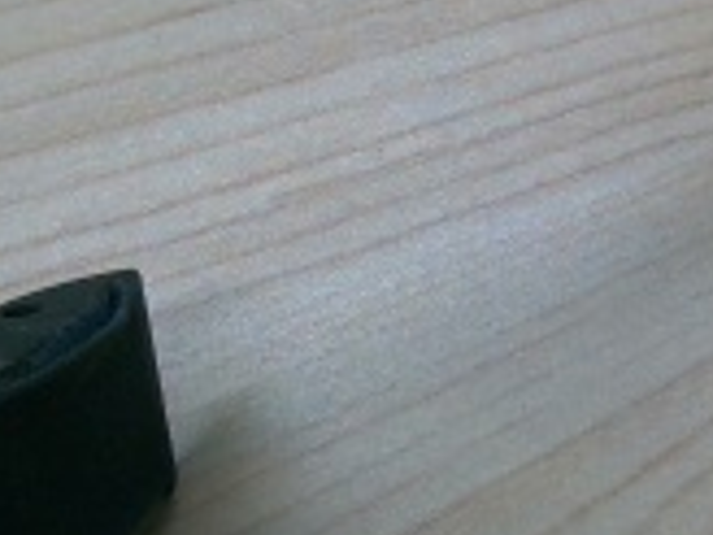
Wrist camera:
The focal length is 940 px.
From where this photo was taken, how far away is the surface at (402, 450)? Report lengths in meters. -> Maybe 0.089 meters.
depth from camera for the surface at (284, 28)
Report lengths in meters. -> 0.113 meters, roughly.
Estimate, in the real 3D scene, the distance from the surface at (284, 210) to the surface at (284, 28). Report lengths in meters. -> Looks like 0.024 meters.
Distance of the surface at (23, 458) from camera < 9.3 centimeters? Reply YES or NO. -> YES
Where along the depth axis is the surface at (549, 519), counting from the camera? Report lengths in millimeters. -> Depth: 84 millimeters.
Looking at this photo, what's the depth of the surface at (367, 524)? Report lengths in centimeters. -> Roughly 8.6 centimeters.
